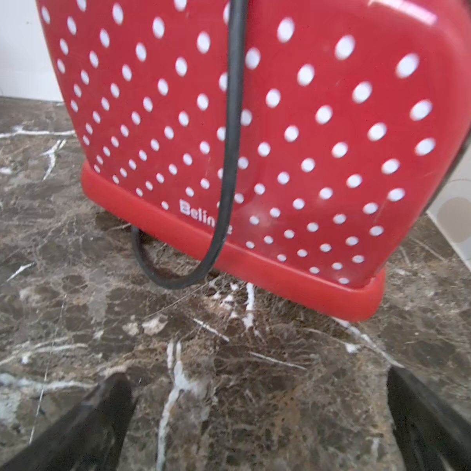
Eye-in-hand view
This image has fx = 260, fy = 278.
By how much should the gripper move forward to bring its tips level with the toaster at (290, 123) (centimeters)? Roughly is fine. 7 centimeters.
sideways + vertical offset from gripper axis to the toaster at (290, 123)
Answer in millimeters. Right by 14 millimeters and up by 76 millimeters.
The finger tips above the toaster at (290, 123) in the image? No.
